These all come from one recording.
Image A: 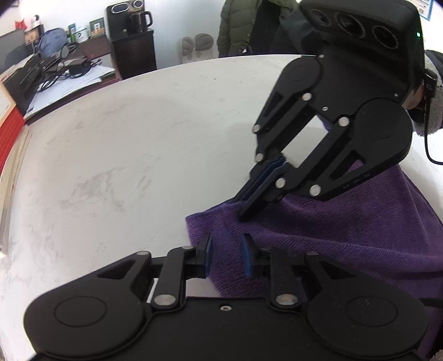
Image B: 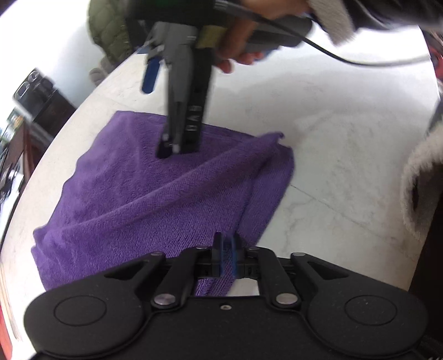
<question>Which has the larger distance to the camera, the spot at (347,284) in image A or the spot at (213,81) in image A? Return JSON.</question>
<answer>{"result": "spot at (213,81) in image A"}</answer>
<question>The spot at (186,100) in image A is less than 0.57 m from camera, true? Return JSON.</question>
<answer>{"result": true}</answer>
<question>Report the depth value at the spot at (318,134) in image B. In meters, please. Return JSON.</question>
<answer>{"result_m": 0.202}</answer>
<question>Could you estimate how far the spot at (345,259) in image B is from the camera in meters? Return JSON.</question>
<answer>{"result_m": 0.149}</answer>
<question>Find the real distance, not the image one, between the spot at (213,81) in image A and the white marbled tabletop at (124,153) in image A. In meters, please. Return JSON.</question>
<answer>{"result_m": 0.214}</answer>
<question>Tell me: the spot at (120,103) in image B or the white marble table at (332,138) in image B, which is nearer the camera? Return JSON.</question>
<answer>{"result": "white marble table at (332,138) in image B"}</answer>
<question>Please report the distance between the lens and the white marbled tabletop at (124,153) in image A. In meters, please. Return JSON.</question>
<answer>{"result_m": 0.227}</answer>
